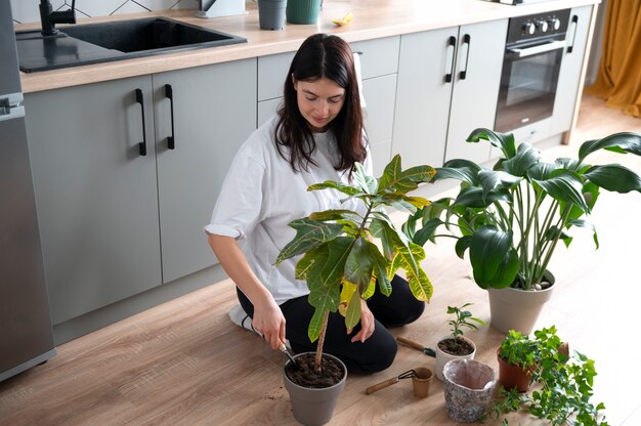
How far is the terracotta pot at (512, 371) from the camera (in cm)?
218.8
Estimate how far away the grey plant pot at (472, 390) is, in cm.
207.4
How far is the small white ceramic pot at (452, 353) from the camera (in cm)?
220.9
